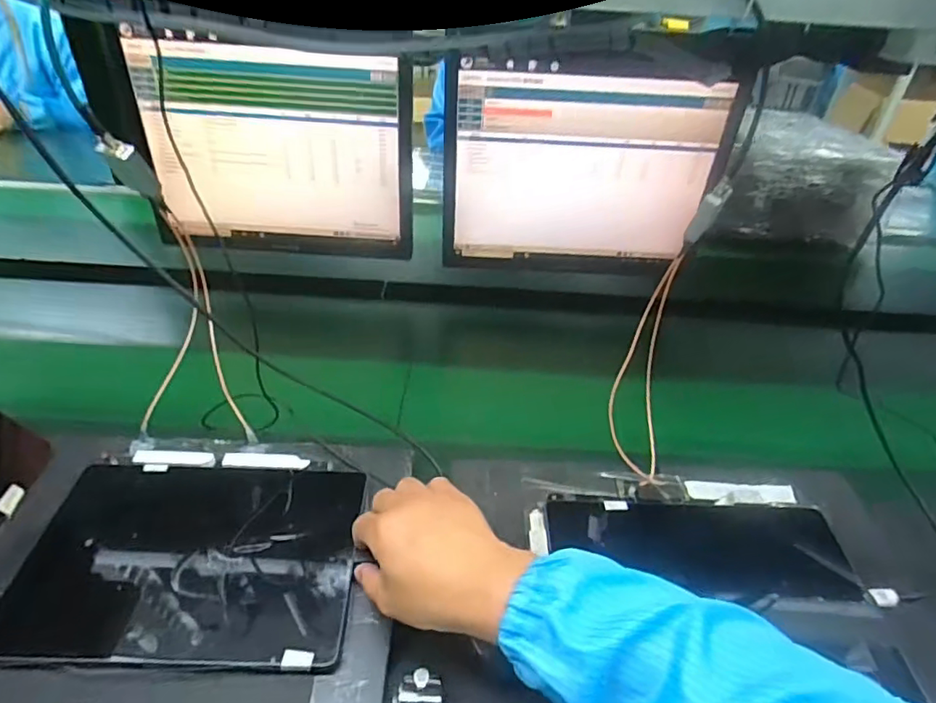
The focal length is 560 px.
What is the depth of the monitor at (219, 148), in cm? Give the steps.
Edges: (63, 16), (409, 256)
Physical size: about 57.5 cm
Size in pixels = sqrt((409 - 63)^2 + (256 - 16)^2) = 421 px
Depth = focal length * physical size / size in pixels = 560 * 57.5 / 421 = 76.5 cm
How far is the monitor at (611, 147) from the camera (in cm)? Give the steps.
Edges: (444, 161), (727, 161)
Physical size: about 38.6 cm
Size in pixels = 727 - 444 = 283 px
Depth = focal length * physical size / size in pixels = 560 * 38.6 / 283 = 76.4 cm
